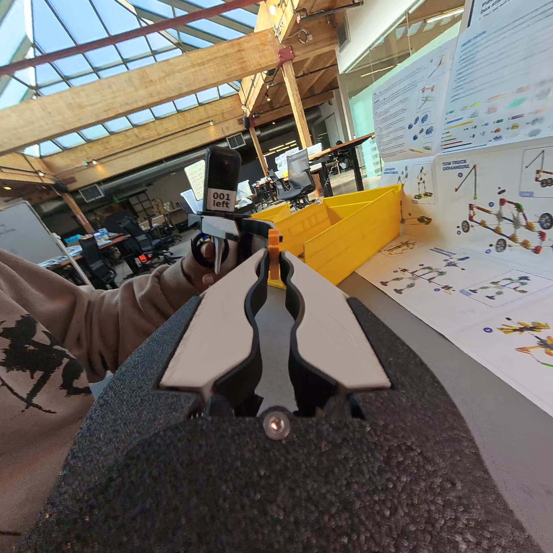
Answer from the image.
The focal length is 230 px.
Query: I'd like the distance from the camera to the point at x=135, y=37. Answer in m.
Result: 3.93 metres
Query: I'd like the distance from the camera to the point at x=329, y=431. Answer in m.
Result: 0.05 metres
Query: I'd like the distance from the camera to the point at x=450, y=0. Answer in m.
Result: 3.12 metres
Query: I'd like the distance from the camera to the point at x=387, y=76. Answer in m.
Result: 4.34 metres
